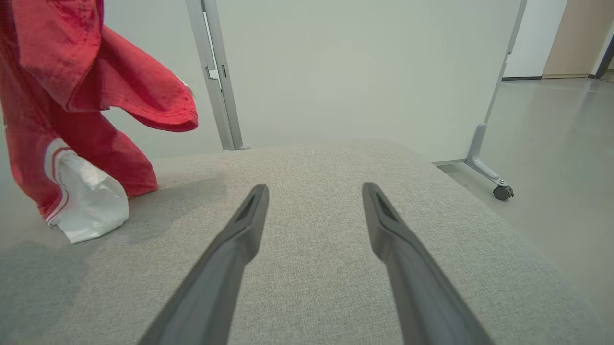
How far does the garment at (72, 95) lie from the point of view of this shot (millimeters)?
198 mm.
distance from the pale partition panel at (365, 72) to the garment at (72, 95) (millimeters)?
700 mm.
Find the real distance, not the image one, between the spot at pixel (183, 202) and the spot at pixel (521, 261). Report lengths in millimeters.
398 mm.
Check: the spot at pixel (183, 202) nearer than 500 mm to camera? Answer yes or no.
Yes.
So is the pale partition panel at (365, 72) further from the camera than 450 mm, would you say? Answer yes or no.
Yes.
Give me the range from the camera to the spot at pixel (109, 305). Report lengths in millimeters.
202 mm.
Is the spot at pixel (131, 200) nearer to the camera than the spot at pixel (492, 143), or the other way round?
The spot at pixel (131, 200).
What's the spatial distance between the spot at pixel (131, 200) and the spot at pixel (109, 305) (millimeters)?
166 mm.
